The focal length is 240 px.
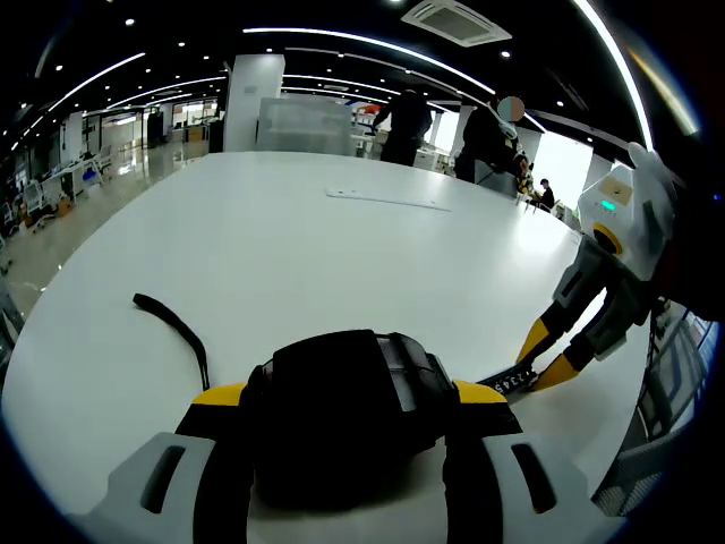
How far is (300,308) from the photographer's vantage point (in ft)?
0.651

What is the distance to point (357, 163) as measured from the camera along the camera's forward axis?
81.9 centimetres

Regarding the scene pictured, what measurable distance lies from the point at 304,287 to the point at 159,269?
170 millimetres

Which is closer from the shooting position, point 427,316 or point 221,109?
point 427,316

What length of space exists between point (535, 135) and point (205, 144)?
6801mm

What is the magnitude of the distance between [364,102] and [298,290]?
20.690 ft

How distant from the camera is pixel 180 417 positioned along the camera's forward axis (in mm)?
99

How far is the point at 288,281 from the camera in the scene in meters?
0.223

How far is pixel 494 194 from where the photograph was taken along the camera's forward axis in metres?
1.036

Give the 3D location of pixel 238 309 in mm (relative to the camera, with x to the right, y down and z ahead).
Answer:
(-100, 22, 182)

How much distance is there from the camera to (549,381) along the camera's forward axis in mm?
140

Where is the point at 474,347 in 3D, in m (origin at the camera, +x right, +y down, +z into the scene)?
(0.105, 0.058, 0.197)

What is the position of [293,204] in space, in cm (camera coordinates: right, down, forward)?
(-10.9, -13.3, 38.2)

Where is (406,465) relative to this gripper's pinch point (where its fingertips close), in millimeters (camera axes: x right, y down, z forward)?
(24, 45, -7)

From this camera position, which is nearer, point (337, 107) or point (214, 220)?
point (214, 220)

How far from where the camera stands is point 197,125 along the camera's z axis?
3420 millimetres

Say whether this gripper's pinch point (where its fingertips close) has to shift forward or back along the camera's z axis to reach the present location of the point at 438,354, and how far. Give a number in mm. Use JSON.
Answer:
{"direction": "forward", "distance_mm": 69}

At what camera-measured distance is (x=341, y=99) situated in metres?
4.638

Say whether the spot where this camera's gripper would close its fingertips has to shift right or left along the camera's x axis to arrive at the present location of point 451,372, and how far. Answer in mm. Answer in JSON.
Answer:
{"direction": "right", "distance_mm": 69}

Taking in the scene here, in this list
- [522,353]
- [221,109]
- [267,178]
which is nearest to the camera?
[522,353]

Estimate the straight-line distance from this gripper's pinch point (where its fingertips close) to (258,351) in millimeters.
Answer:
85

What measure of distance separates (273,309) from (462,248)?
0.304 meters

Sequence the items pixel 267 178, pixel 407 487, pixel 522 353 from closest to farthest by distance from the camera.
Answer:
pixel 407 487 → pixel 522 353 → pixel 267 178

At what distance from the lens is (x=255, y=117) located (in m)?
2.953

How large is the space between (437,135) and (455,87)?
4.843 feet

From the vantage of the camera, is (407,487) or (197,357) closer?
(407,487)

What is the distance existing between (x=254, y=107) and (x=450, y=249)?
4151mm
